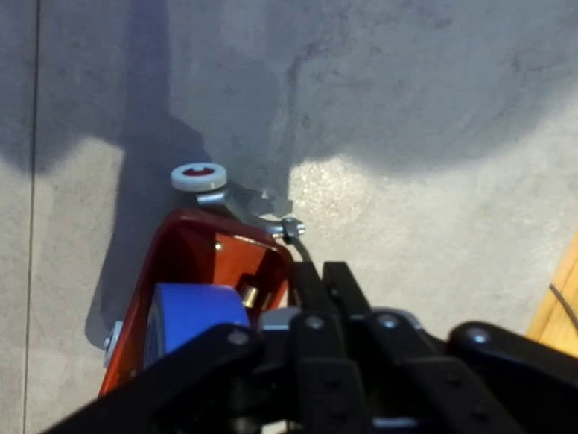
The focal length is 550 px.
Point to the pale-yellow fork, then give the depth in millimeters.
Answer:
No pale-yellow fork in view, so I can't say.
What depth would a depth sensor at the camera report for the spot at pixel x=415, y=290?
Answer:
248 mm
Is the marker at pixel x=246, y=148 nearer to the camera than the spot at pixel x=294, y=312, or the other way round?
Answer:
This photo doesn't show any marker.
What's the camera depth reading for the spot at pixel x=82, y=176?
Answer:
211 mm
